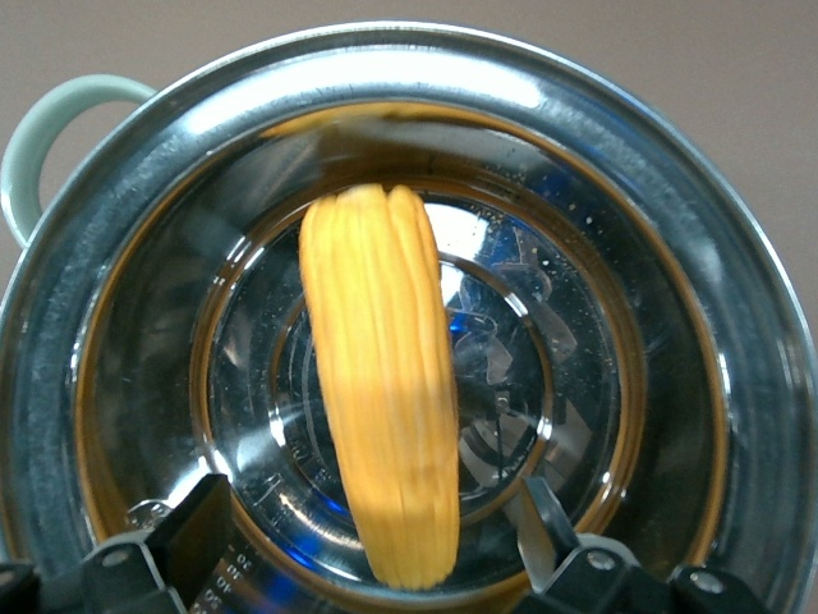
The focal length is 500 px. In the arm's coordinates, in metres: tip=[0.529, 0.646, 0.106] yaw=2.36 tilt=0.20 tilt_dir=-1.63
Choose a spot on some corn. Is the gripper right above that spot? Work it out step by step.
Corn: at (367, 252)
Spot straight below the gripper: (380, 487)
Offset right in the picture ~ 0.000 m
Offset up in the picture ~ 0.077 m
Picture right, in the arm's axes = (cos(yaw), sin(yaw)) = (cos(2.36), sin(2.36)) = (-0.710, 0.704)
Picture up, in the arm's axes = (-sin(yaw), cos(yaw)) = (-0.704, -0.710)
Move = offset right * picture right + offset up * picture up = 0.000 * (-0.710, 0.704) + 0.077 * (-0.704, -0.710) = (-0.054, -0.055) m
Goal = tip + move = (0.529, 0.646) + (-0.054, -0.055) = (0.475, 0.591) m
Distance to move = sqrt((-0.054)**2 + (-0.055)**2) = 0.077 m
Lined up (within 0.02 m)? 0.077 >= 0.02, so no
